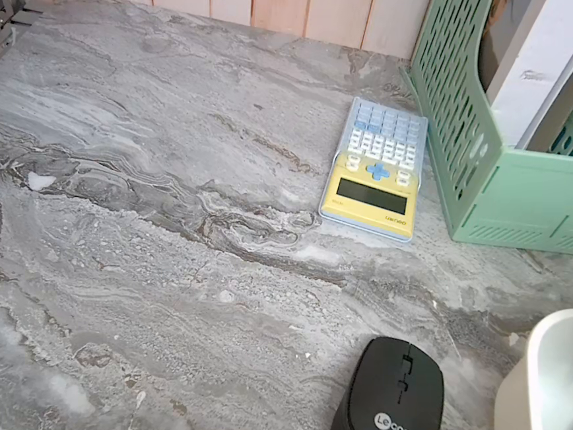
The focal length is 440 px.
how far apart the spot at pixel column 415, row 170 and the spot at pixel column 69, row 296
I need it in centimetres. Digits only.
29.5
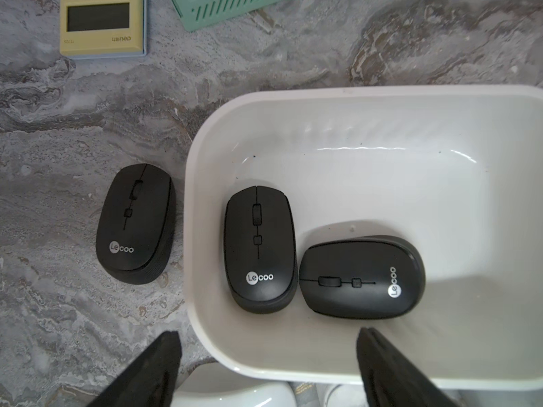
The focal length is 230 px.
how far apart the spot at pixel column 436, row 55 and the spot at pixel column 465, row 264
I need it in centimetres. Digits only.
16.8
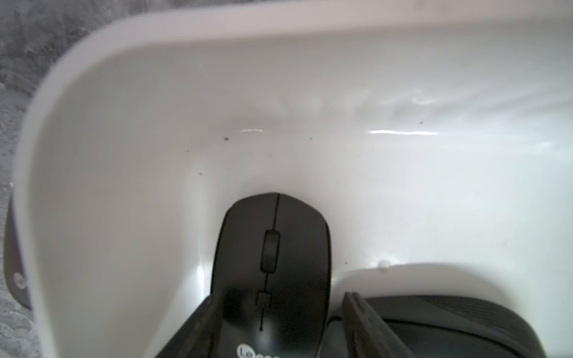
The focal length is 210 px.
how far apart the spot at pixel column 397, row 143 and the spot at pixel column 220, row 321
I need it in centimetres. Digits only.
10.9
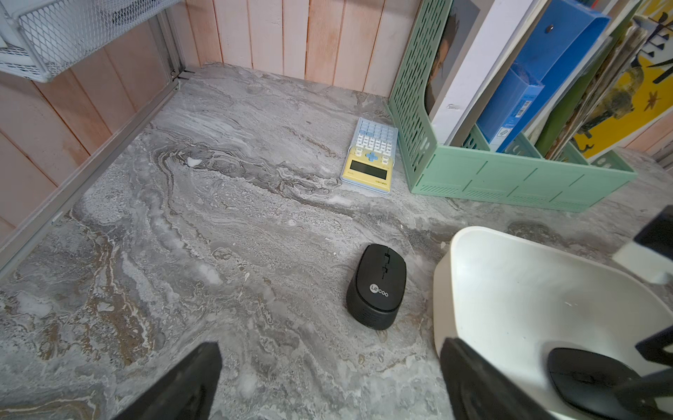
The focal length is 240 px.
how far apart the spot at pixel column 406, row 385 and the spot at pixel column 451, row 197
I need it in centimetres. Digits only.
26.5
